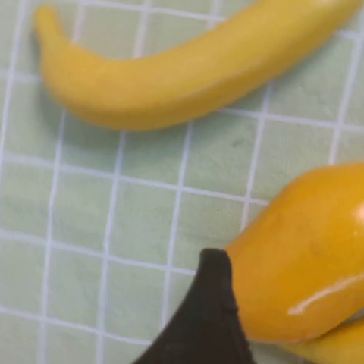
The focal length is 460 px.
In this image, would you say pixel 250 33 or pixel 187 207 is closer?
pixel 250 33

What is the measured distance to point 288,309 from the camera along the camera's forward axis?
20.2 cm

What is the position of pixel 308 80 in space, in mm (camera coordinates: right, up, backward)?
(67, 54, -244)

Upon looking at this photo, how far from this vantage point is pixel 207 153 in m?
0.261

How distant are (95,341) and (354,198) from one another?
18.3cm

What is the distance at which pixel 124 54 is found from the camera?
272 millimetres

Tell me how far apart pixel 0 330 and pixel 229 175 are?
18.6 cm

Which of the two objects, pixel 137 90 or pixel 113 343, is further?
pixel 113 343

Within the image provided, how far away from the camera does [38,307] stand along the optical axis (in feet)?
0.975

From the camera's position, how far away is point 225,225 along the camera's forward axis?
0.260 metres

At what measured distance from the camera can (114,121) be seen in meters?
0.248

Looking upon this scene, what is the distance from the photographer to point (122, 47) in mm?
271

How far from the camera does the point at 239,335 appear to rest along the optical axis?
7.2cm

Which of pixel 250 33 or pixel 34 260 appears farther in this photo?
pixel 34 260

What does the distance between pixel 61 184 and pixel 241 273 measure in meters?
0.134

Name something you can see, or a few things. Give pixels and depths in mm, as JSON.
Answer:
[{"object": "mango", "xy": [329, 242], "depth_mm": 195}]

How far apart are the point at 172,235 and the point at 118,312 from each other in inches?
2.39

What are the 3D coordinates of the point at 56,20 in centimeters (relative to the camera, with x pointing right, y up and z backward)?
(-7.5, 9.7, -27.7)
